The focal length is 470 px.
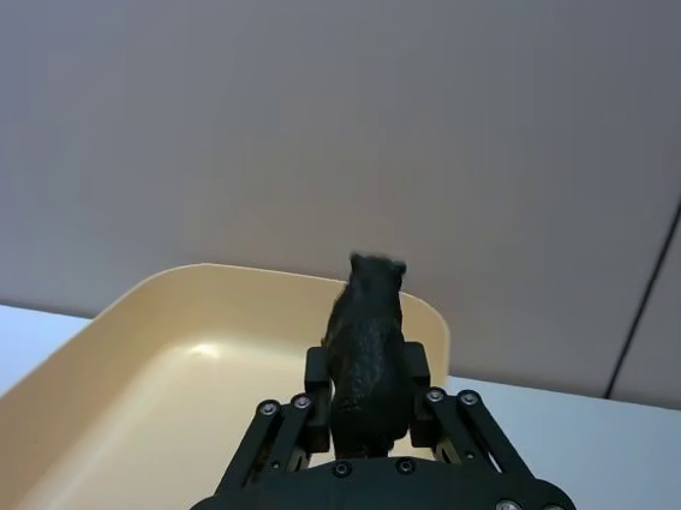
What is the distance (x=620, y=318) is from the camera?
35.8 cm

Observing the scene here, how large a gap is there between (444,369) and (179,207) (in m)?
0.25

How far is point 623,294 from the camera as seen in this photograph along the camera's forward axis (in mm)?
348

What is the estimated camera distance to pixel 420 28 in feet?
0.96

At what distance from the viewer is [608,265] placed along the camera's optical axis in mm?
340

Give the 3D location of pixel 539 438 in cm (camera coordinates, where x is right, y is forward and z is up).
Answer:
(15.3, 35.2, -14.1)

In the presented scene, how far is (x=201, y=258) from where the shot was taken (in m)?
0.42

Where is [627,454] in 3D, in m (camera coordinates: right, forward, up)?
(0.216, 0.343, -0.150)

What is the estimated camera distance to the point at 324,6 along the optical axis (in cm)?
29.8

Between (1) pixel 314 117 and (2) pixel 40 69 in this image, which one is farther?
(2) pixel 40 69

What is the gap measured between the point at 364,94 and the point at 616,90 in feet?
0.52

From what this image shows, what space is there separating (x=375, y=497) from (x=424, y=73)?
0.879 feet

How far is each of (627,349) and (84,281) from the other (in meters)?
0.49

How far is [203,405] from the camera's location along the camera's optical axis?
14.88 inches

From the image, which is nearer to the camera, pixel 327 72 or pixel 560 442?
pixel 327 72

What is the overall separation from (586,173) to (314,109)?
0.19 m

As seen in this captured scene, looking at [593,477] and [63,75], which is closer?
[593,477]

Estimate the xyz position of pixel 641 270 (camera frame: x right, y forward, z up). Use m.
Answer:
(0.222, 0.336, -0.011)

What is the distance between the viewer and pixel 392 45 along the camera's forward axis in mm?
301

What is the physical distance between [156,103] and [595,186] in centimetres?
32.1

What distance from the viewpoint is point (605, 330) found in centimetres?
36.5

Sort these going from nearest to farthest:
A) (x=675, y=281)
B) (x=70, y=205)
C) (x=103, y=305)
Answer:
(x=675, y=281) → (x=70, y=205) → (x=103, y=305)

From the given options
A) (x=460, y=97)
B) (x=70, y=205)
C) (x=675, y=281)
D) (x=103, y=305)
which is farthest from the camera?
(x=103, y=305)
